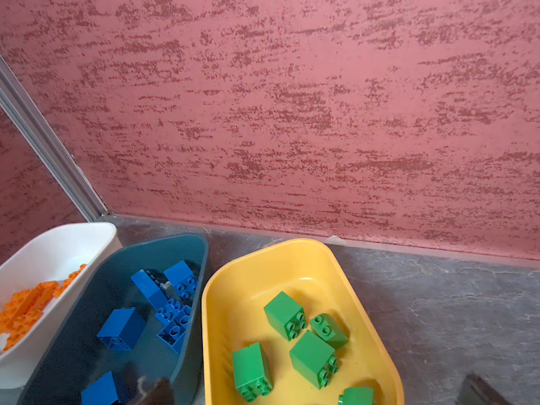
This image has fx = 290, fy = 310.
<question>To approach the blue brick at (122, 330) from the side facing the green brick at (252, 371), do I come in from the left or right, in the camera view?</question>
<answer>right</answer>
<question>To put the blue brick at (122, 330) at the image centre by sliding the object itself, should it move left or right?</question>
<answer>right</answer>
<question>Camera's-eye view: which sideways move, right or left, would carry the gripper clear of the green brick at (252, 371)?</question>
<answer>right</answer>
